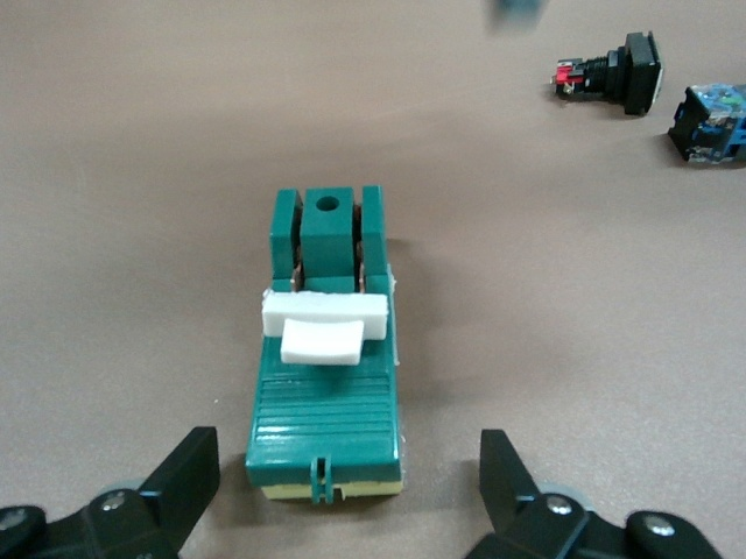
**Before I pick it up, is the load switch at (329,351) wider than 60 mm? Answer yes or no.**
no

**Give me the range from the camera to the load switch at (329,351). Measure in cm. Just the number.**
13.4

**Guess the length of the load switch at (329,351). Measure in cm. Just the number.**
10.9

